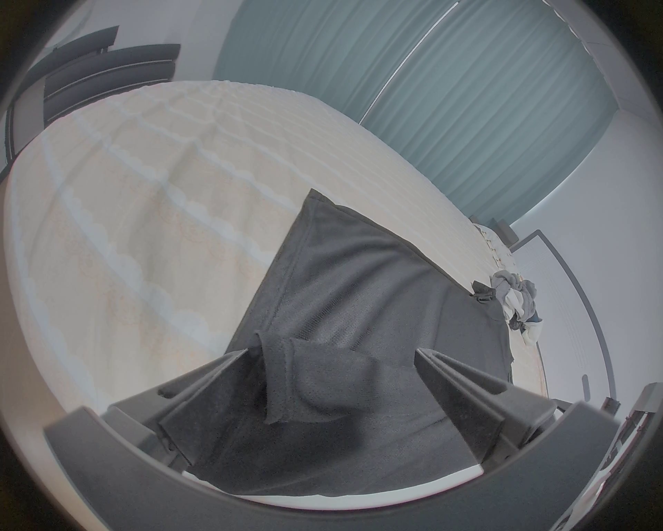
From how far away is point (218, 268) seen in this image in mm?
120

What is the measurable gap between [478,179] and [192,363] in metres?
1.907

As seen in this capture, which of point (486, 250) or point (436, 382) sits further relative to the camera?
point (486, 250)

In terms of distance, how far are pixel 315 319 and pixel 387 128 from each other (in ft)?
5.136

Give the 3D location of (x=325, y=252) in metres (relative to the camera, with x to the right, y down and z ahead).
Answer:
(-0.006, -0.013, 0.177)

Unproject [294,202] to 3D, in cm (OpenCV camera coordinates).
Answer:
(-4.3, -7.5, 20.3)

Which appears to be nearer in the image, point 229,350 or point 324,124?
point 229,350

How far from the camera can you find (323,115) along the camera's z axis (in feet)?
1.958

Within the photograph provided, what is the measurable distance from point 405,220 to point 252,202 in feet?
0.983

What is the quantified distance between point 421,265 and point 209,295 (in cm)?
27.9

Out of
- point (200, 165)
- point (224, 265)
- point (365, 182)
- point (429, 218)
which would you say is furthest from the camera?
point (429, 218)

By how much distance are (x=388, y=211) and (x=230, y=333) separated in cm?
32.1

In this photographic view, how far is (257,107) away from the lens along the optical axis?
334 mm

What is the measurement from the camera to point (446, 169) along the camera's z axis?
4.007 feet

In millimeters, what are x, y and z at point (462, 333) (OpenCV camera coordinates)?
(215, 110, 241)

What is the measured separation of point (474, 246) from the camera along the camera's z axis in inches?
27.02

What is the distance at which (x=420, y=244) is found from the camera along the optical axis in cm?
32.3

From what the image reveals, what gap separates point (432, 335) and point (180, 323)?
0.253m

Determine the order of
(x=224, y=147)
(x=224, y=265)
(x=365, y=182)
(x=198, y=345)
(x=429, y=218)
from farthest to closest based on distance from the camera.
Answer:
1. (x=429, y=218)
2. (x=365, y=182)
3. (x=224, y=147)
4. (x=224, y=265)
5. (x=198, y=345)

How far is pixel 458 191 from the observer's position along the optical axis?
131.0 cm

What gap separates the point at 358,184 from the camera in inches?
12.95

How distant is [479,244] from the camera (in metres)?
0.801

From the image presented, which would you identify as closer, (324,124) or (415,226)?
(415,226)
